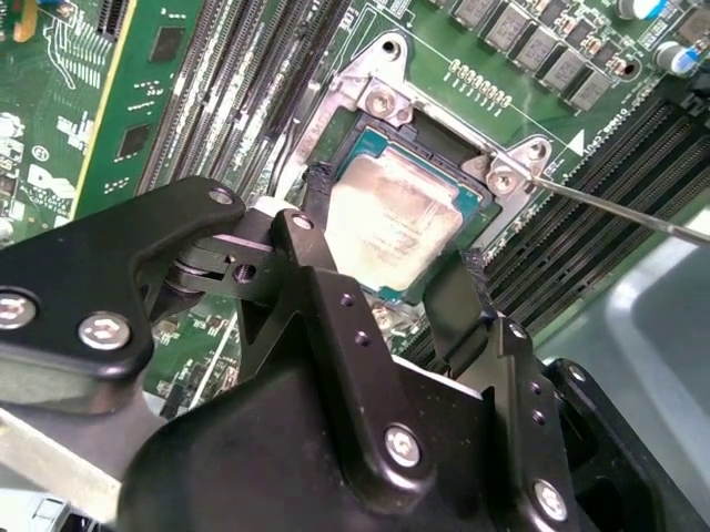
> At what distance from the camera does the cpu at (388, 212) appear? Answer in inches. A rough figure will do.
Somewhere near 6 in.
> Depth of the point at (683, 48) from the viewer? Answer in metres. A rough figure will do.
The point at (683, 48) sits about 0.12 m away.
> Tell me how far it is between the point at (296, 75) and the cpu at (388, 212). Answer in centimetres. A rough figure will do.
approx 5 cm
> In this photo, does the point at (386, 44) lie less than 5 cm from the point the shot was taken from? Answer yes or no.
no
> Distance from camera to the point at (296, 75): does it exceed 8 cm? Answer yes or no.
yes
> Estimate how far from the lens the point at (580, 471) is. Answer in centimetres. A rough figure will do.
Around 9 cm.
